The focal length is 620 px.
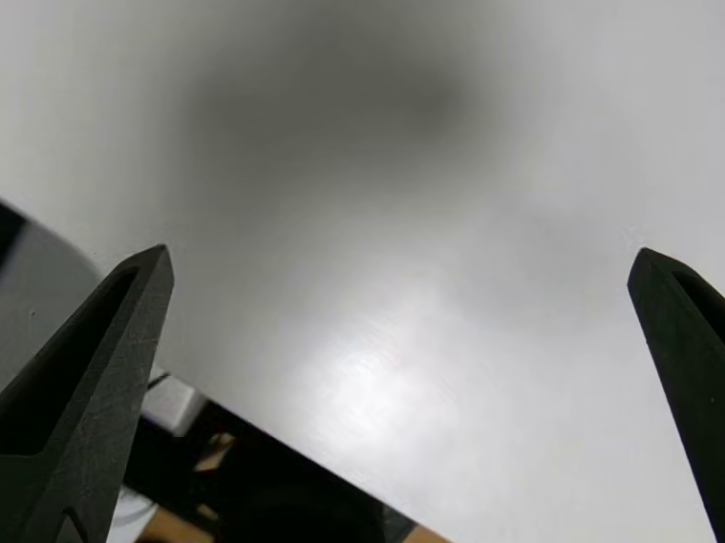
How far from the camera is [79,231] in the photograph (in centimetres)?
24.2

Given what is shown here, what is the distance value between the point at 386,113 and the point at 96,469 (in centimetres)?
18.5

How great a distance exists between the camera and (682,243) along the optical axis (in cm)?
25.4

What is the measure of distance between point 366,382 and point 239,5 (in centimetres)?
15.4

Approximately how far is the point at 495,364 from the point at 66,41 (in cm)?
20.8

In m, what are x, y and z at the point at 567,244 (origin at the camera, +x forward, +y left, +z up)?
(0.252, -0.082, 0.011)

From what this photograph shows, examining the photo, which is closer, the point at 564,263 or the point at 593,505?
the point at 564,263

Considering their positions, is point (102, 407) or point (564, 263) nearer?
point (102, 407)

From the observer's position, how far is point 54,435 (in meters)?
0.074

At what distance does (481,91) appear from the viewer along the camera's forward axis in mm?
240

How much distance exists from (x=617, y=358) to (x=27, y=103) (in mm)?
255

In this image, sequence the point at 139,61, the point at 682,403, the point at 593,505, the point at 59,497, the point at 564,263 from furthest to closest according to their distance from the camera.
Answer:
the point at 593,505 > the point at 564,263 > the point at 139,61 > the point at 682,403 > the point at 59,497

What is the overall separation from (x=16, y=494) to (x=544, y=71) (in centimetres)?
22.9

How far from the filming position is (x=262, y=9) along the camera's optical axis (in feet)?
0.756

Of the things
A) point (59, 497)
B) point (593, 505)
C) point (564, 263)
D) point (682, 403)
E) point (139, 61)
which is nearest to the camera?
point (59, 497)

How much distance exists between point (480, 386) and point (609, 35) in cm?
14.6

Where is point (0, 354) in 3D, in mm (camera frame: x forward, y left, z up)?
(265, 159, -37)

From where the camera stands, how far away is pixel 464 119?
0.793 feet

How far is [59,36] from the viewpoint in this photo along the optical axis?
8.96 inches

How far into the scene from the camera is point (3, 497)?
6.5 centimetres

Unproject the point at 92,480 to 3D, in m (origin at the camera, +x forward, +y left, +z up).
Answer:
(0.081, 0.037, -0.028)

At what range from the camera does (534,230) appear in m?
0.250

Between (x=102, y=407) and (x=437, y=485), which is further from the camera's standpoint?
(x=437, y=485)
